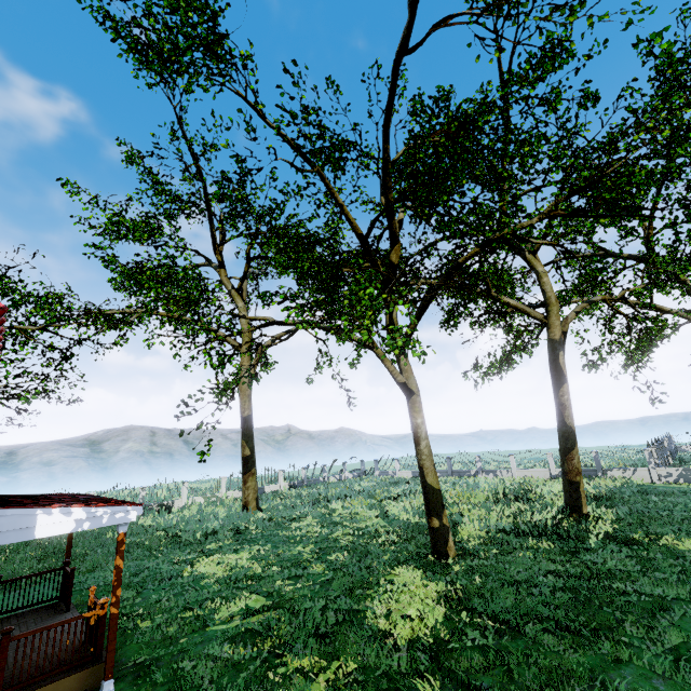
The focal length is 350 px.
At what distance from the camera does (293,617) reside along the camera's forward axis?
27.5ft

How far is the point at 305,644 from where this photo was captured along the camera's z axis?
7.37m

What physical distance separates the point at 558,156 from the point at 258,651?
1702 centimetres

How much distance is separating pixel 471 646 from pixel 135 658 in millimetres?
7120

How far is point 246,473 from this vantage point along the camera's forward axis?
78.6 feet

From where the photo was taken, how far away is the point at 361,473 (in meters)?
43.3

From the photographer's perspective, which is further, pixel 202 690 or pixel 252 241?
pixel 252 241

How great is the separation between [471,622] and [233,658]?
5.13 m

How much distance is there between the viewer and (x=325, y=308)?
1096cm

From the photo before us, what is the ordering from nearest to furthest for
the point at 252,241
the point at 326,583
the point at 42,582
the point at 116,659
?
1. the point at 116,659
2. the point at 326,583
3. the point at 42,582
4. the point at 252,241

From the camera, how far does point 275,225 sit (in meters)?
25.6

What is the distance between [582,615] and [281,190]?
25.2 metres

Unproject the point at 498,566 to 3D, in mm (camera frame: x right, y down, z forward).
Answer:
(4885, 7060, 11047)

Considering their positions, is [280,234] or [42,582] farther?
[280,234]

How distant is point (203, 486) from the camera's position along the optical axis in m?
43.8

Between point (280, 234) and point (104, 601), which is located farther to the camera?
point (280, 234)

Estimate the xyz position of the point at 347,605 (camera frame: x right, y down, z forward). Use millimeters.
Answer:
(43, 6928, 9219)

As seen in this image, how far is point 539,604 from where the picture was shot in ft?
27.2

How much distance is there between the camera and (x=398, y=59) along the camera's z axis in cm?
1126

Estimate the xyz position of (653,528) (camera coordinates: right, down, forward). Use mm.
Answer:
(12198, 7242, 13672)

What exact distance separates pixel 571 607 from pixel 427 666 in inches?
158

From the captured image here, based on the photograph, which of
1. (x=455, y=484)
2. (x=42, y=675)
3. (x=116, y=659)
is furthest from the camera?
(x=455, y=484)

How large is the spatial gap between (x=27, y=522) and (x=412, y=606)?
330 inches
